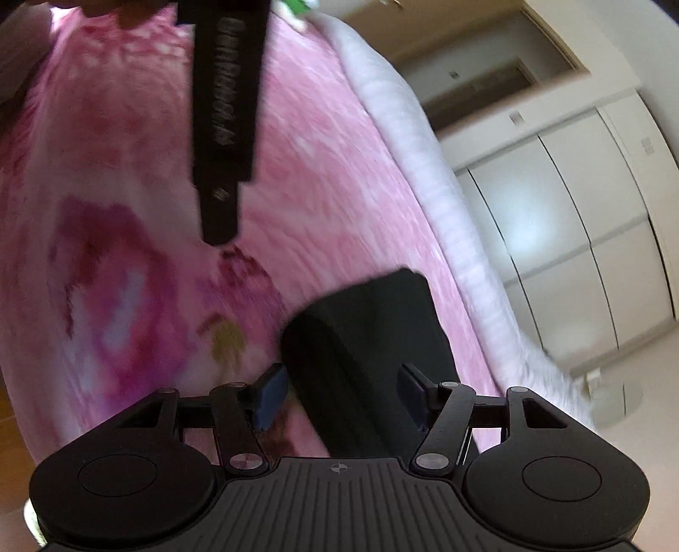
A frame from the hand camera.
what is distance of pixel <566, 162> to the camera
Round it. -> 171 cm.
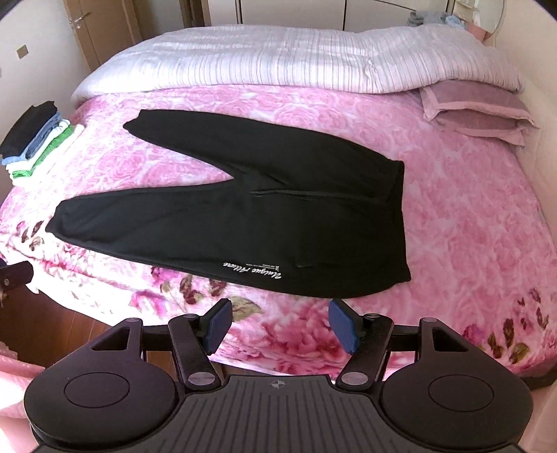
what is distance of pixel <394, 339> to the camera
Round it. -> 8 cm.
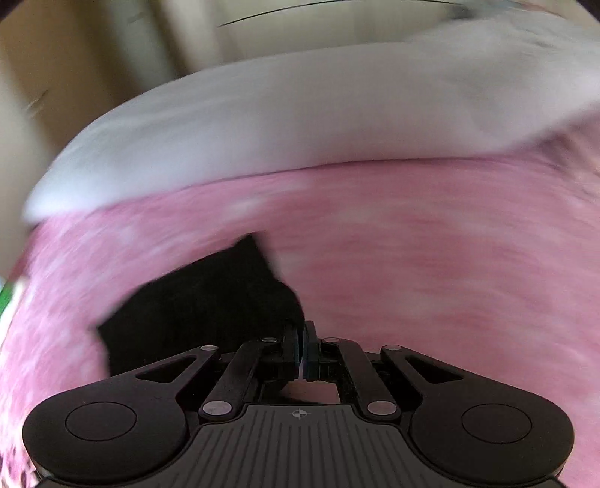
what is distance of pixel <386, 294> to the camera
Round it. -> 31 cm.
